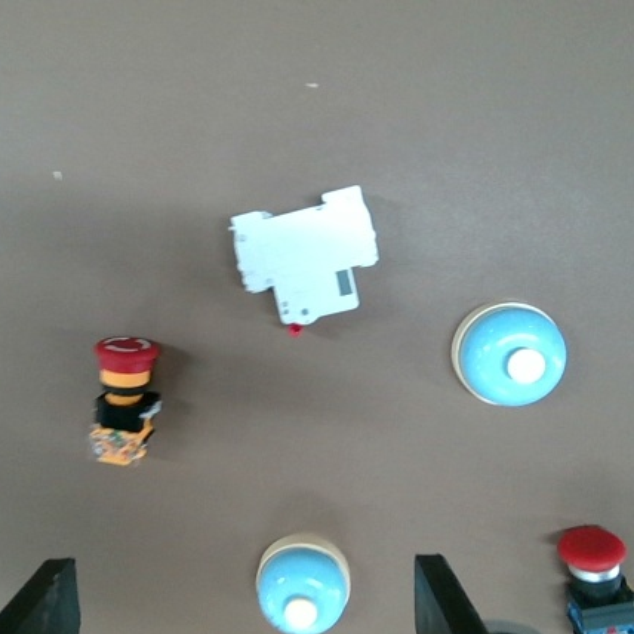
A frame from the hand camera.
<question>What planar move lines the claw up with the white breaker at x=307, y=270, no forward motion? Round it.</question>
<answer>right 3 cm, up 9 cm</answer>
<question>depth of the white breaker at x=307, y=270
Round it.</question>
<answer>32 cm</answer>
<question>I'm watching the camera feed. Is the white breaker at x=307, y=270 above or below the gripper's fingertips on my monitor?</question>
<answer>above</answer>
